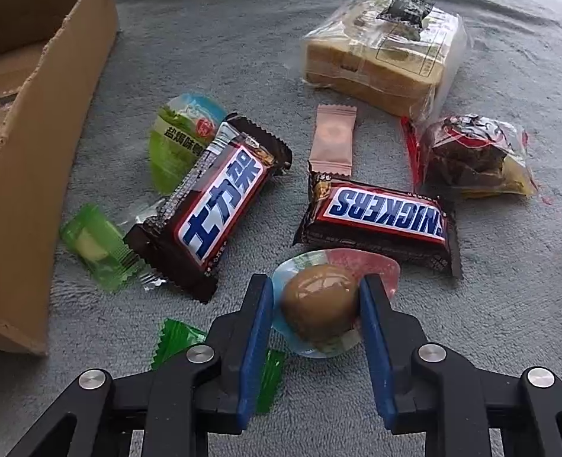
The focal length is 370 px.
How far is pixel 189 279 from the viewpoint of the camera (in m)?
0.139

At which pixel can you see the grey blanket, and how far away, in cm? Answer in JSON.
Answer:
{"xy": [530, 105], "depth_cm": 21.7}

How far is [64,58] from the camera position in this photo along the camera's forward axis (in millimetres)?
143

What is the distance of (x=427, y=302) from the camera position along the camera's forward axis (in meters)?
0.144

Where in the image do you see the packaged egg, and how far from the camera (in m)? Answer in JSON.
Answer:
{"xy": [320, 307], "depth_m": 0.112}

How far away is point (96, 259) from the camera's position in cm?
14.5

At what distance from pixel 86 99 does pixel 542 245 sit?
270 mm

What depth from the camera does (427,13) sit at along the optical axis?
7.41 inches

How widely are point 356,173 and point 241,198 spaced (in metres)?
0.063

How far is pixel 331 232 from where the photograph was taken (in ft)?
0.466

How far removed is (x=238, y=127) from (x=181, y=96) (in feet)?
0.105

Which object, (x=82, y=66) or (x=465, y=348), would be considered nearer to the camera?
(x=465, y=348)

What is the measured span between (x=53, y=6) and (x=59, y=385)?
0.263m

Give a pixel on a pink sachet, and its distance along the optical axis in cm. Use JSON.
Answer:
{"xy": [335, 141], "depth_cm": 18.2}

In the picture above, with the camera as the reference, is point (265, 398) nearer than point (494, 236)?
Yes

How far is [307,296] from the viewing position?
113mm

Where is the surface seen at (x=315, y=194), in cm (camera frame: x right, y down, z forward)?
(1.4, -1.4, 14.8)

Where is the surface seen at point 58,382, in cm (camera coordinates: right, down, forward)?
(-9.1, 6.4, 12.0)

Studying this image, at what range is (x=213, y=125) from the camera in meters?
0.167

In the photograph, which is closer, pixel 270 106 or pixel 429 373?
pixel 429 373
